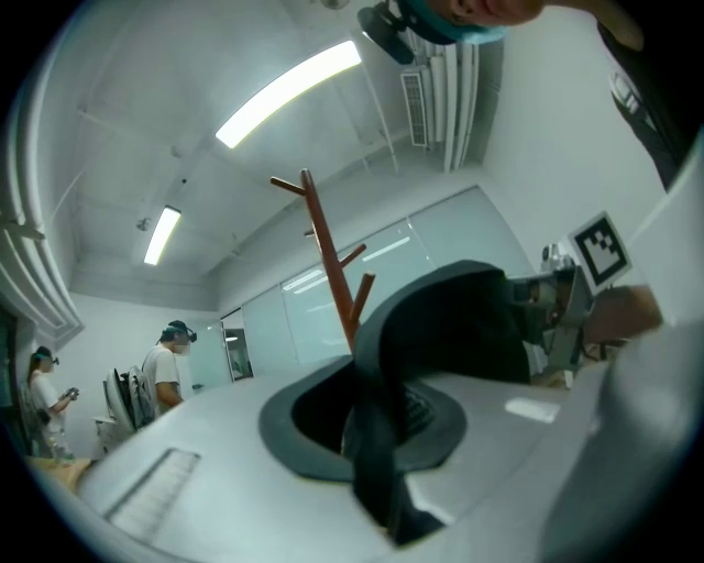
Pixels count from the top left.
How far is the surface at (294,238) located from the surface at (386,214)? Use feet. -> Approximately 5.1 ft.
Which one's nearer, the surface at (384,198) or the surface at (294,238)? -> Going with the surface at (384,198).
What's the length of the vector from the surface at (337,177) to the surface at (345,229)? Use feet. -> I'd say 3.3 ft.
